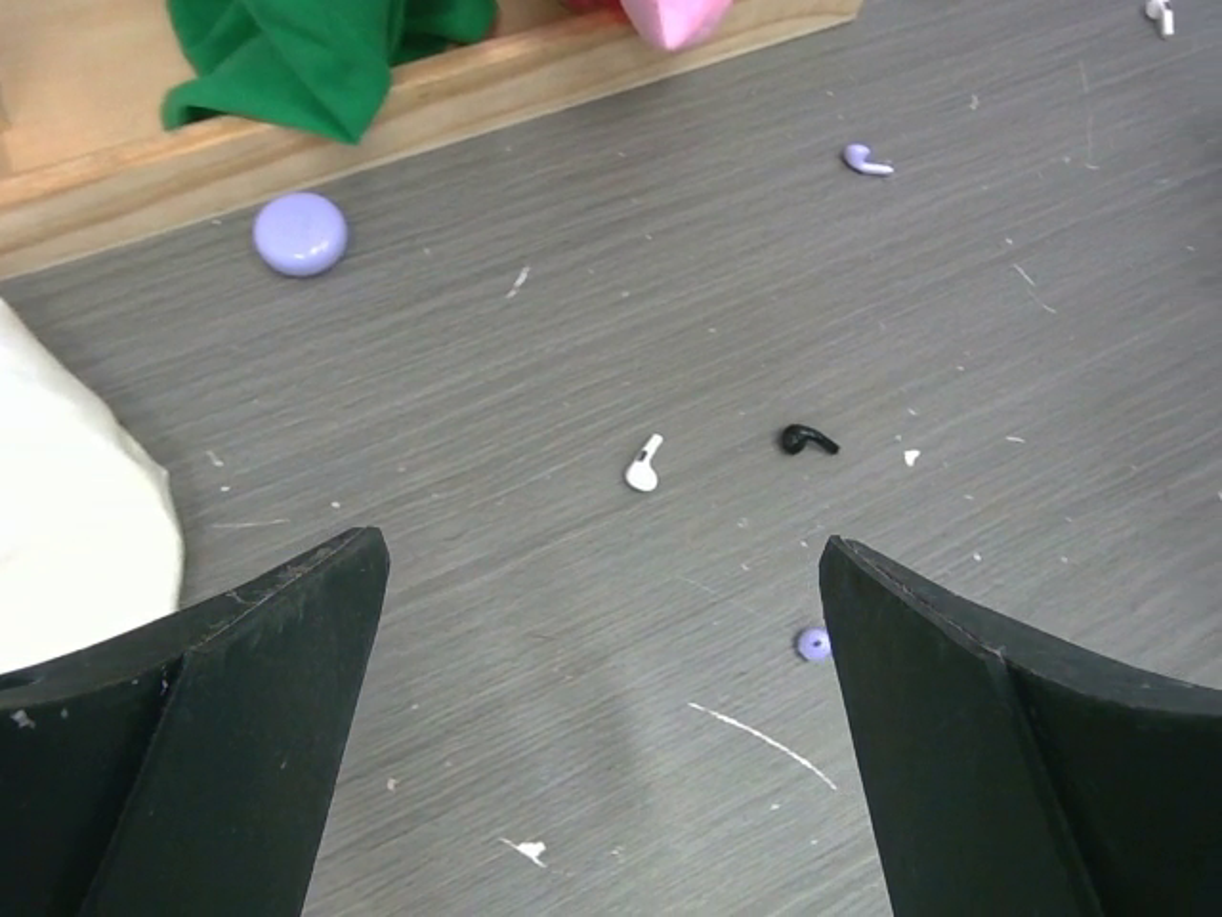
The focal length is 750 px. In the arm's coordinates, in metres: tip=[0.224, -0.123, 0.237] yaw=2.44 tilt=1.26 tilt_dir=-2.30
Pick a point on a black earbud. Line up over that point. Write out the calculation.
Black earbud: at (795, 438)
Where the gripper would land: (566, 668)
Gap right in the picture ≈ 0.118 m
Gap up in the picture ≈ 0.119 m
Picture right, in the arm's axes = (cos(yaw), sin(yaw)) = (cos(2.44), sin(2.44)) = (-0.764, 0.645)
Picture up, in the arm's axes = (-sin(yaw), cos(yaw)) = (-0.645, -0.764)
Move = gap right · picture right + gap up · picture up = 0.118 · (-0.764, 0.645) + 0.119 · (-0.645, -0.764) = (-0.167, -0.015) m
Target = tip + move = (0.224, -0.123) + (-0.167, -0.015) = (0.057, -0.138) m
Distance to move = √((-0.167)² + (-0.015)²) = 0.168 m
Lined up already (within 0.02 m)? 0.168 ≥ 0.02, so no
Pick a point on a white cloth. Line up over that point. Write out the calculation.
White cloth: at (90, 539)
Where the gripper would land: (566, 668)
Gap right in the picture ≈ -0.208 m
Gap up in the picture ≈ 0.045 m
Picture right, in the arm's axes = (cos(yaw), sin(yaw)) = (cos(2.44), sin(2.44)) = (-0.764, 0.645)
Picture up, in the arm's axes = (-sin(yaw), cos(yaw)) = (-0.645, -0.764)
Move = gap right · picture right + gap up · picture up = -0.208 · (-0.764, 0.645) + 0.045 · (-0.645, -0.764) = (0.130, -0.169) m
Target = tip + move = (0.224, -0.123) + (0.130, -0.169) = (0.354, -0.292) m
Distance to move = √(0.130² + (-0.169)²) = 0.213 m
Lined up already (within 0.02 m)? 0.213 ≥ 0.02, so no
